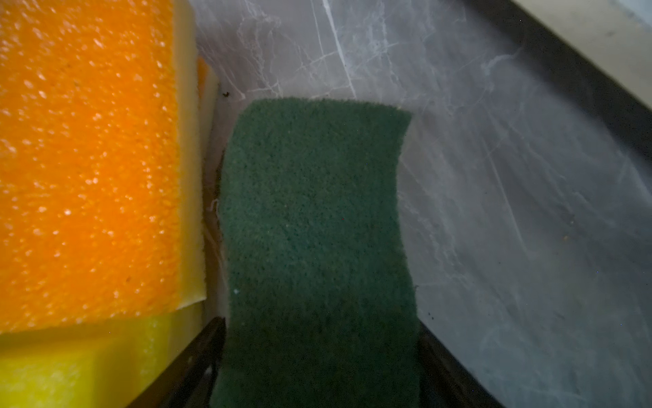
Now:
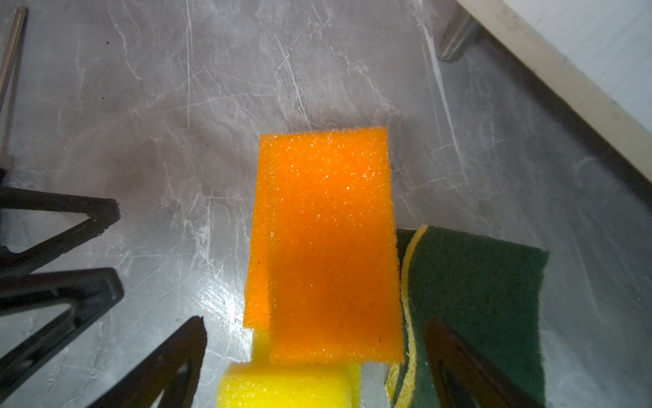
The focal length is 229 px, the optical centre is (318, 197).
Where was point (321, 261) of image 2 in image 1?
[49, 164]
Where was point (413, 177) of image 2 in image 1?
[288, 96]
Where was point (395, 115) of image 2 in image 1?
[265, 23]
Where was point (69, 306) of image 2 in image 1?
moved
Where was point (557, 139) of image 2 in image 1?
[462, 38]
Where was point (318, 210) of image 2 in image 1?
[52, 89]
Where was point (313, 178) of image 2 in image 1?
[50, 43]
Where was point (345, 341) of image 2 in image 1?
[71, 287]
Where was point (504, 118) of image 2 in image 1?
[398, 17]
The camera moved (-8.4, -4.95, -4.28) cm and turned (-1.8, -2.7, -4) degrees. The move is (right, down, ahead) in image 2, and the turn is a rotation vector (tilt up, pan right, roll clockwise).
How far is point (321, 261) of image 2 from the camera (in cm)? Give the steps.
Match in image 1: (49, 164)
Lens distortion: small
With the camera's turn undone = (49, 164) rotated by (1.8, 2.7, 4) degrees = (75, 141)
Parallax in x = 75 - 321 = -246 px
Pixels from centre = 75 - 318 = -243 px
Depth = (focal length * move right - pixels from centre * move ahead) / parallax = (229 * (-8.4) - (-243) * (-4.28)) / (-246) = (-1923.6 - 1040.04) / (-246) = -2963.64 / (-246) = 12.0 cm
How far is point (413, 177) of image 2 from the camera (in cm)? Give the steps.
Match in image 1: (288, 96)
Lens distortion: small
With the camera's turn undone = (288, 96) rotated by (1.8, 2.7, 4) degrees = (306, 86)
Parallax in x = 306 - 413 = -107 px
Pixels from centre = 306 - 318 = -12 px
Depth = (focal length * move right - pixels from centre * move ahead) / parallax = (229 * (-8.4) - (-12) * (-4.28)) / (-107) = (-1923.6 - 51.36) / (-107) = -1974.96 / (-107) = 18.5 cm
